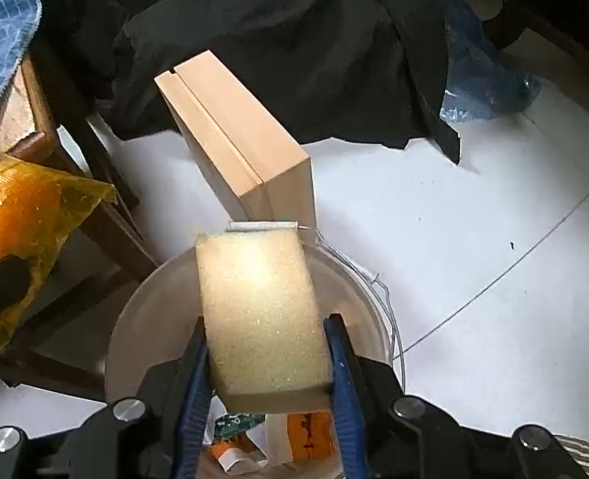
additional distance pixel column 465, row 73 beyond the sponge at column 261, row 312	57.4 cm
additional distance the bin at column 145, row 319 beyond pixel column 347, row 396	29.0 cm
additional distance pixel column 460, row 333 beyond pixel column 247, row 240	43.7 cm
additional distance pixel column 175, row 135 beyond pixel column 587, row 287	22.1 cm
